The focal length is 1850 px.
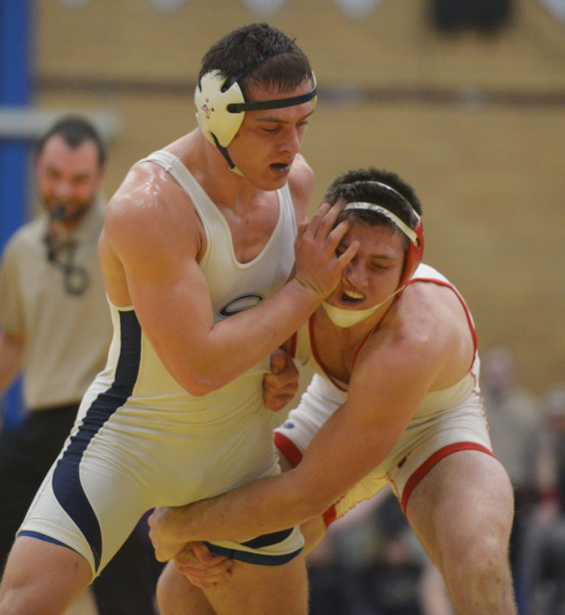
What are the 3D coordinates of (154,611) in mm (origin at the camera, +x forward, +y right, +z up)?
(8703, -600, -1430)

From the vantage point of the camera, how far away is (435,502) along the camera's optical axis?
6.52 m

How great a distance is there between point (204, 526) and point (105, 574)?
2.25 meters

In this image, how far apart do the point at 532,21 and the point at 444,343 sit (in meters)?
16.1

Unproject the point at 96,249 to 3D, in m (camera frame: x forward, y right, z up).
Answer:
(9.55, -0.96, 0.30)

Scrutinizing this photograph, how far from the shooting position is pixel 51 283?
9.54 meters

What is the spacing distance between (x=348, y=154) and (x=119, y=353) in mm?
15865

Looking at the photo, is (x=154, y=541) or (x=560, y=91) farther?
(x=560, y=91)

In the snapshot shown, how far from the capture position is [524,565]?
13797mm

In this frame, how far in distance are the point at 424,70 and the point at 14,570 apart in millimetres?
17058

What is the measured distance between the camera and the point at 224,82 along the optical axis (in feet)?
19.1

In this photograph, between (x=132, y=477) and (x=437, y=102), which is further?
(x=437, y=102)

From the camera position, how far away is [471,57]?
22031mm

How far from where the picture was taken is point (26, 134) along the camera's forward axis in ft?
69.4

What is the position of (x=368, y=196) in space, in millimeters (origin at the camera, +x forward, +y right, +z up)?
(6113, 285, 366)

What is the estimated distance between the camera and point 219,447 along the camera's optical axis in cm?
647

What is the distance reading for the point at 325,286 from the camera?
588cm

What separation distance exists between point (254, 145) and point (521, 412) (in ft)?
38.5

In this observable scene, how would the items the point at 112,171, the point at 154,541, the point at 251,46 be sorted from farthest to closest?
the point at 112,171
the point at 154,541
the point at 251,46

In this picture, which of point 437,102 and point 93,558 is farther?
point 437,102

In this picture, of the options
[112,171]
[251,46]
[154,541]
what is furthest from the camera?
[112,171]

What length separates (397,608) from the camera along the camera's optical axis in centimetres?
1345

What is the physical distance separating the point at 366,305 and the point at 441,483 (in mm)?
835
